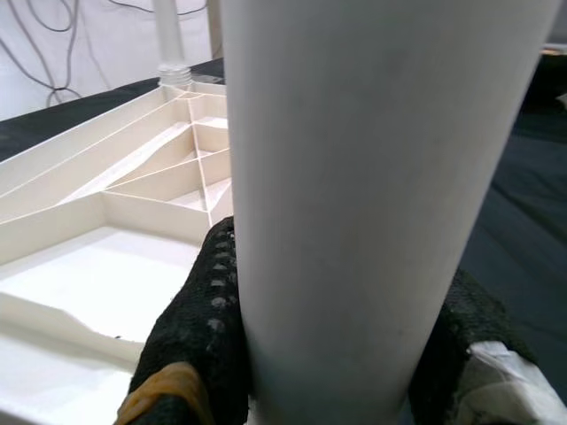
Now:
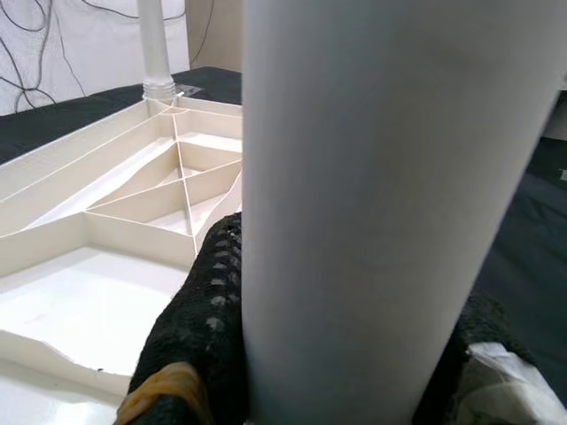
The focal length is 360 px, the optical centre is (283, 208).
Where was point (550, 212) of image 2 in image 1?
out of view
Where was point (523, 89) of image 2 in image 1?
out of view
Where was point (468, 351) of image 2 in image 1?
on the gripper
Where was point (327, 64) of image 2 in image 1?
out of view
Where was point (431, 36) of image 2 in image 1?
out of view
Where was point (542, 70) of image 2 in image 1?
out of view
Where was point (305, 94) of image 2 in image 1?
out of view
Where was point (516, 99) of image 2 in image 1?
out of view
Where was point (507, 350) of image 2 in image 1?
on the gripper
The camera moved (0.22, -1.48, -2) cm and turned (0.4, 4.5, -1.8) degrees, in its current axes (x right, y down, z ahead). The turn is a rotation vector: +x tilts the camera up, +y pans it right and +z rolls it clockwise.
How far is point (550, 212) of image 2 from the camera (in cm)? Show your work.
In image 1: out of view, so can't triangulate
Depth ≈ 33.0 cm
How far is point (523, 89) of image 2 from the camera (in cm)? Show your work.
In image 1: out of view, so can't triangulate
Depth ≈ 4.4 cm
